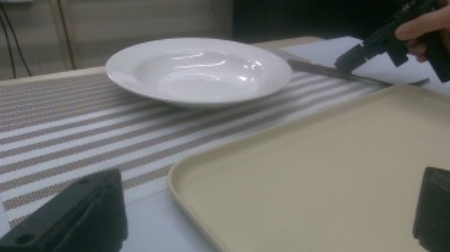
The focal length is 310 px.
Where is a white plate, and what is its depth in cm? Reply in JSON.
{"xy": [199, 69], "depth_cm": 42.5}
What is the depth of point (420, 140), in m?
0.320
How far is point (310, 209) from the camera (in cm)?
22.6
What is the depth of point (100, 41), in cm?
141.9
